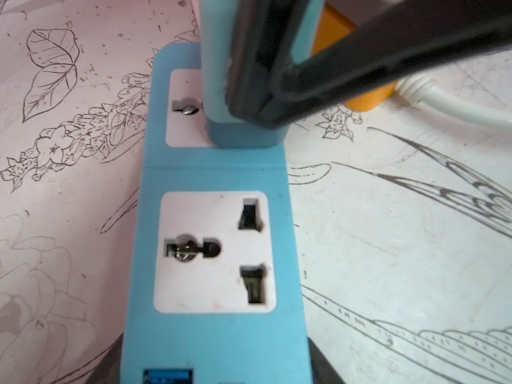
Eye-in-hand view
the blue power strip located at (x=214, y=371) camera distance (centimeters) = 6.9
